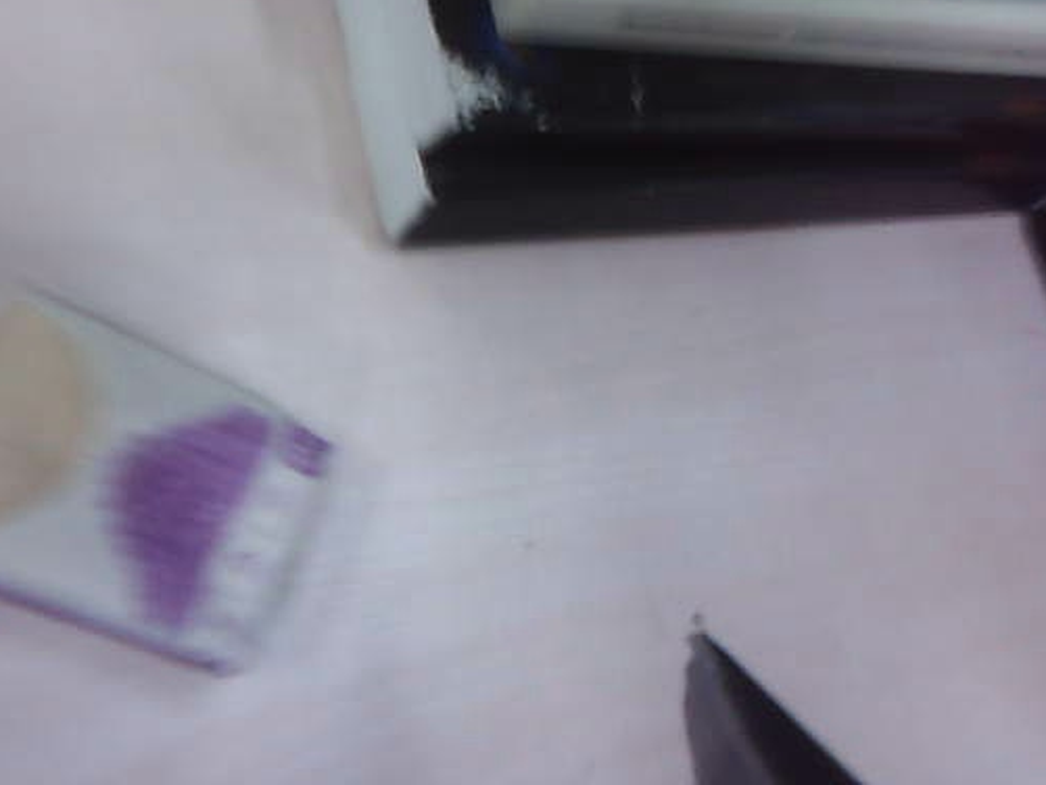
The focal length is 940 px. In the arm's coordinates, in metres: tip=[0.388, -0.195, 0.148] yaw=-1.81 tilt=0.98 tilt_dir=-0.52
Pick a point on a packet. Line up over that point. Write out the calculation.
Packet: pixel (63, 483)
Where the gripper would land: (138, 684)
Offset right in the image ≈ -0.022 m
Offset up in the image ≈ 0.035 m
Image right, in the arm's axes = (cos(yaw), sin(yaw)) = (cos(-1.81), sin(-1.81)) = (-0.237, -0.972)
Image up, in the arm's axes = (-sin(yaw), cos(yaw)) = (0.972, -0.237)
Move = offset right · image right + offset up · image up = -0.022 · (-0.237, -0.972) + 0.035 · (0.972, -0.237) = (0.039, 0.013) m
New position = tip + move = (0.388, -0.195) + (0.039, 0.013) = (0.427, -0.182) m
Length of the move = √(0.039² + 0.013²) = 0.041 m
Already lined up (within 0.02 m)? 0.041 ≥ 0.02, so no
